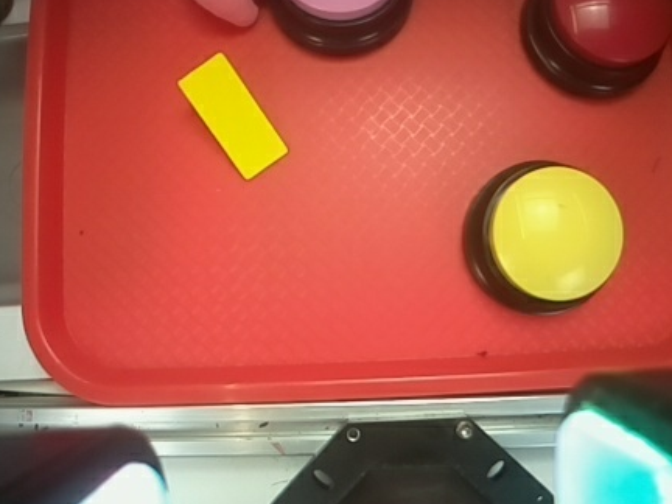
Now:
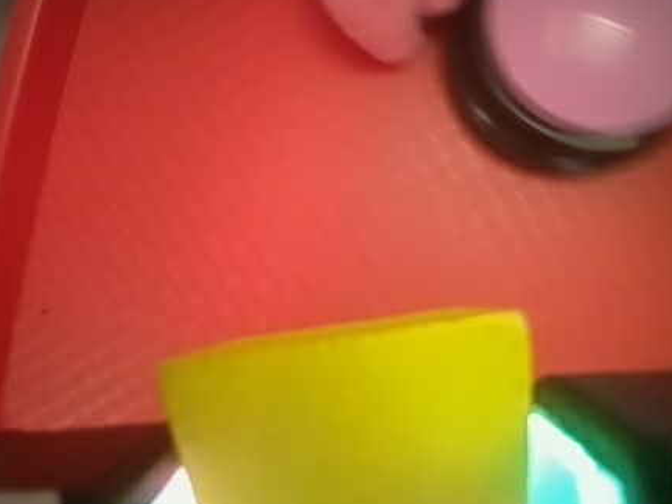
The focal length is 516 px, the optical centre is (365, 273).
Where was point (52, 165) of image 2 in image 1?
[67, 147]
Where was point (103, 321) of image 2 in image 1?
[121, 227]
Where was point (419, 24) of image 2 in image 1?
out of view
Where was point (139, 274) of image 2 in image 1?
[136, 191]
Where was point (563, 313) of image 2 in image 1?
[392, 132]
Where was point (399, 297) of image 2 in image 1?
[293, 154]
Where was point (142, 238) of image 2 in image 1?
[133, 170]
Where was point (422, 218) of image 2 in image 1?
[292, 105]
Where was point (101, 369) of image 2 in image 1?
[127, 257]
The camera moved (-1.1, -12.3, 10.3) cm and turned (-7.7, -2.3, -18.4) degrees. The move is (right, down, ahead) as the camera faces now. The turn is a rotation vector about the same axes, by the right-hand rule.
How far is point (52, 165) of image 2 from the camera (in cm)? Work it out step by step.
In image 1: (67, 147)
Lens distortion: too large to triangulate
Depth by eye ≈ 18.0 cm
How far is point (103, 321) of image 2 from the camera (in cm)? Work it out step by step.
In image 1: (121, 227)
Lens distortion: small
Without the rotation = (121, 227) rotated by (7.7, 2.3, 18.4) degrees = (177, 85)
Parallax in y = 85 - 321 = -236 px
Pixels from centre = 85 - 273 = -188 px
Depth = (focal length · move down - pixels from centre · move ahead) / parallax = (516 · (-12.3) - (-188) · 10.3) / (-236) = (-6346.8 - (-1936.4)) / (-236) = -4410.4 / (-236) = 18.7 cm
